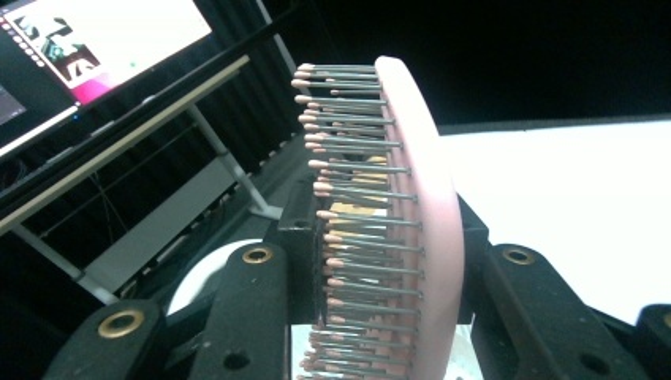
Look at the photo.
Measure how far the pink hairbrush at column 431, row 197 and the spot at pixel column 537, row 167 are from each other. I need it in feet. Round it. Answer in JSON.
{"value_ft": 1}

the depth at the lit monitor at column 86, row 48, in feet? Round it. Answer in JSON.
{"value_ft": 4}

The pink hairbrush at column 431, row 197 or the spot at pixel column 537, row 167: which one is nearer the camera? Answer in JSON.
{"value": "pink hairbrush at column 431, row 197"}

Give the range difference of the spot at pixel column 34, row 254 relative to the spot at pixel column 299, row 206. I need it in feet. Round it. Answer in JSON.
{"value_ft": 4}

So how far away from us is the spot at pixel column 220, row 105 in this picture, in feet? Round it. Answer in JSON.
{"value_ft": 7}

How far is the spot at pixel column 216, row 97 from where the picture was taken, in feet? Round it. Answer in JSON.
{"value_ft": 7}

